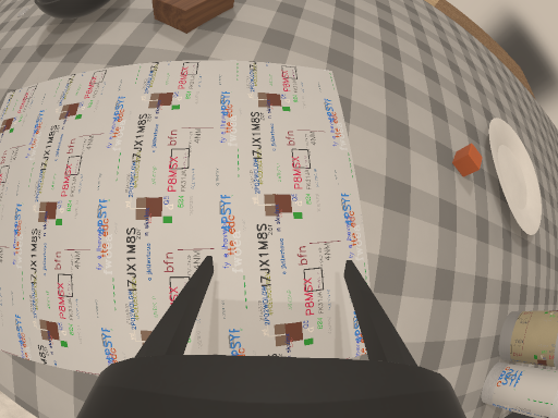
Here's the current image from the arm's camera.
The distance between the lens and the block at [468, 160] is 17.5cm.
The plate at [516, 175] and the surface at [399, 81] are 20.7cm apart.
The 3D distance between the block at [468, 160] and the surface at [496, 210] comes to 8.1cm.
